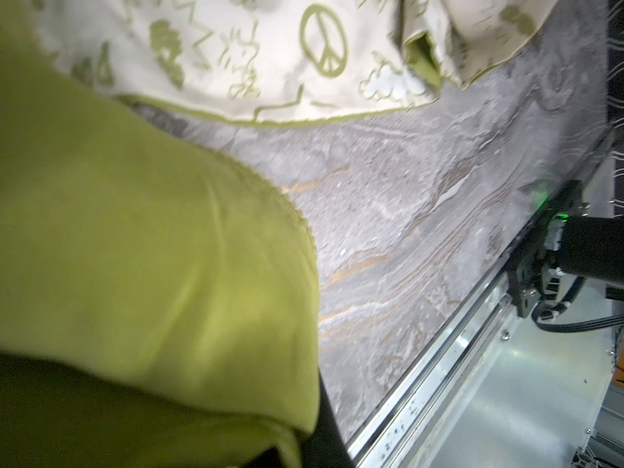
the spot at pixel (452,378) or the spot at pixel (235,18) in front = spot at pixel (235,18)
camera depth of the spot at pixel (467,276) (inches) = 9.1
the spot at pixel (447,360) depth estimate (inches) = 8.9
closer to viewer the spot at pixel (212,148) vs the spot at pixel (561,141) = spot at pixel (212,148)
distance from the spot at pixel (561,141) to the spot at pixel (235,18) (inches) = 15.6
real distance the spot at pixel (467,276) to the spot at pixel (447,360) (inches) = 2.7
